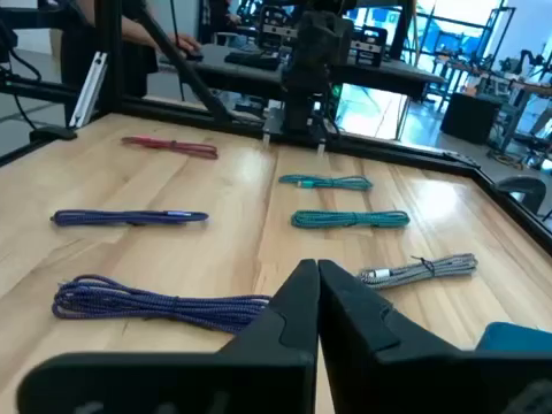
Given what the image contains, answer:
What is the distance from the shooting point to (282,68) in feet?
2.224

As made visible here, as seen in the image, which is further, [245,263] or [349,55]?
[349,55]

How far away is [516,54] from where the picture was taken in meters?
4.614

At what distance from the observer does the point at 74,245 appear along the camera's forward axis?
360 mm

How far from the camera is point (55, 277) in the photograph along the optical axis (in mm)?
317

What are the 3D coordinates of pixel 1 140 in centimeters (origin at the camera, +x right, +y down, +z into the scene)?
(-183.6, -44.3, 252.5)

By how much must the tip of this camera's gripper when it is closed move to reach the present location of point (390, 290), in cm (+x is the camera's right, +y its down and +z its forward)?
(10.3, 6.5, 26.6)

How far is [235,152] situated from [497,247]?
42.9cm

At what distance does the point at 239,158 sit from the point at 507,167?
4.476m

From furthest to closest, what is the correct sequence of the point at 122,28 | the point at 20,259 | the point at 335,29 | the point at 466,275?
the point at 122,28 → the point at 335,29 → the point at 466,275 → the point at 20,259

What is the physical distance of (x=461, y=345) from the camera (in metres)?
0.321

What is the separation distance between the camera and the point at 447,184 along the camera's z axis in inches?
27.01

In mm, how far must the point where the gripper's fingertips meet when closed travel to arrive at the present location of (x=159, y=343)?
210

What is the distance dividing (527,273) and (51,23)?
3.062ft

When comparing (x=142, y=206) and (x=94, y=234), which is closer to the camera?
(x=94, y=234)

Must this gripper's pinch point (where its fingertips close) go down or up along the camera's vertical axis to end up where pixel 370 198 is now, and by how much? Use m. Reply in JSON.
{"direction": "up", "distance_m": 0.032}

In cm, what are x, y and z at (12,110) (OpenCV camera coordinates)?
(-208.1, -75.8, 297.3)

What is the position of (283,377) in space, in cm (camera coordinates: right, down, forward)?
(0.1, 1.6, 3.5)

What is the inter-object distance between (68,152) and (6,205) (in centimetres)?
16.2

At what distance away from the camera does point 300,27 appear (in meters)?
0.511

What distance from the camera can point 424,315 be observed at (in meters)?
0.349

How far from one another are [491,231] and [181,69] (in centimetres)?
58.8

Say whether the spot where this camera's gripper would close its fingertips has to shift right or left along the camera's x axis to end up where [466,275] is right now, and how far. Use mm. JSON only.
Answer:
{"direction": "right", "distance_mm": 205}

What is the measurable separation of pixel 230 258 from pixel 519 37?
18.402 feet

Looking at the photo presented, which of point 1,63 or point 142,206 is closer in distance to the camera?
point 142,206

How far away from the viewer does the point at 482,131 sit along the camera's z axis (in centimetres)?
487.9

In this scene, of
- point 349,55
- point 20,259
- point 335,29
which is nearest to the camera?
point 20,259
